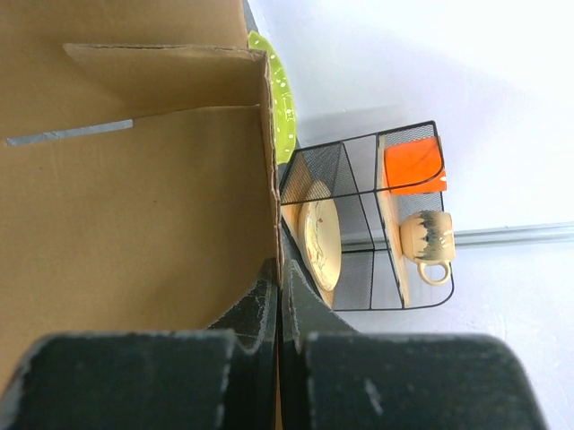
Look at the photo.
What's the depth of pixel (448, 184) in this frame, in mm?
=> Roughly 717 millimeters
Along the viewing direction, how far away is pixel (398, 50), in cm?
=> Roughly 56.9 centimeters
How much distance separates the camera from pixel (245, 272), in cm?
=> Roughly 17.3 centimeters
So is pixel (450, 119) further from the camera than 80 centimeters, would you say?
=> No
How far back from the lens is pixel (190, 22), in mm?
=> Roughly 158 millimeters
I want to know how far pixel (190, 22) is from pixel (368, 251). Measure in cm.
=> Roughly 72.0 centimeters
